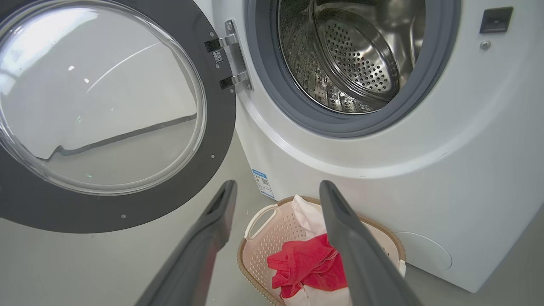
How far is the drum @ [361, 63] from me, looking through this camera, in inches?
25.4
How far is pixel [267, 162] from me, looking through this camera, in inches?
23.4
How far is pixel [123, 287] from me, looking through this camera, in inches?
24.1
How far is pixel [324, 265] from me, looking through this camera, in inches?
16.1
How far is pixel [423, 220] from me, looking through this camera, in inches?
14.0
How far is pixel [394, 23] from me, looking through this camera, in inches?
20.9
